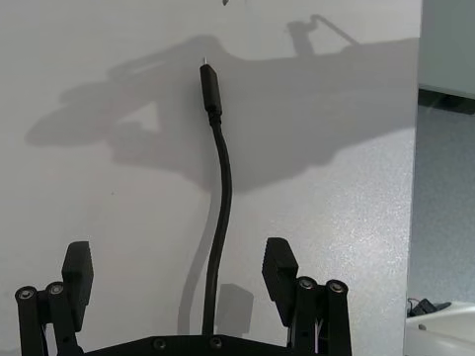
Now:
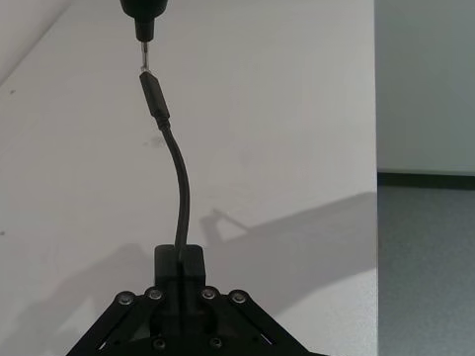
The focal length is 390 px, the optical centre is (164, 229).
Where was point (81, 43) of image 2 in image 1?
out of view
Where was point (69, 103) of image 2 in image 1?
out of view
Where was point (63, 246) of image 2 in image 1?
out of view
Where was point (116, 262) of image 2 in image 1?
[62, 114]
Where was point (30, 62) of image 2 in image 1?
out of view
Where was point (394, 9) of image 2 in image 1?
out of view
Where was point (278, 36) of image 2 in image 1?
out of view
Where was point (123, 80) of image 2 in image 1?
out of view
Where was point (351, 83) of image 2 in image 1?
out of view
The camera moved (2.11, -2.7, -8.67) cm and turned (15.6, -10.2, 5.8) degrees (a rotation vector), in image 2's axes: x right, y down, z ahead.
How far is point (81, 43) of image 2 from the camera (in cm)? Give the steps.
In image 1: out of view, so can't triangulate
Depth ≈ 60.3 cm
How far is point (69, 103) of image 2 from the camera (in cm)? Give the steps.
In image 1: out of view, so can't triangulate
Depth ≈ 50.6 cm
